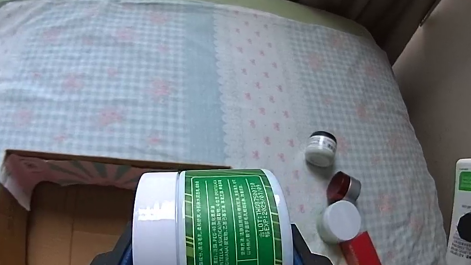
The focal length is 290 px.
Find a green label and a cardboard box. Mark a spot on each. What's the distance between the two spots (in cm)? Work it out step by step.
Green label: at (232, 225), depth ≈ 9.6 cm
Cardboard box: at (61, 210), depth ≈ 39.6 cm
Offset in the image plane ≈ 25.0 cm
Depth offset = 39.6 − 9.6 = 30.0 cm
Total distance = √(offset in the image plane² + depth offset²) = √(25.0² + 30.0²) = 39.1 cm
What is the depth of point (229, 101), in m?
0.534
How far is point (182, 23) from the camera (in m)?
0.595
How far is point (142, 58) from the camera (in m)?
0.540
